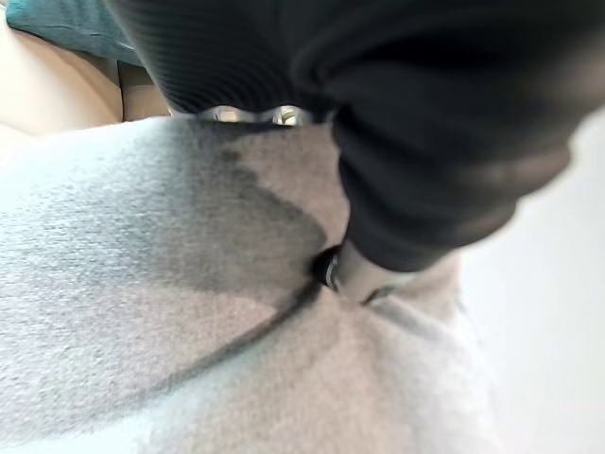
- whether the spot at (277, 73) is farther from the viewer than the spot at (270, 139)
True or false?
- false
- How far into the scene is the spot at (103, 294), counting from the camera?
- 8.5 centimeters
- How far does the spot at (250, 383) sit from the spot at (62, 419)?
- 5.2 centimeters
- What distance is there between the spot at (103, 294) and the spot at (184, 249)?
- 2.6 centimeters
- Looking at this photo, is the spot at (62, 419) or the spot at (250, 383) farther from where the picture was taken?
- the spot at (250, 383)
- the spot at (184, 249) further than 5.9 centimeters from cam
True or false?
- true
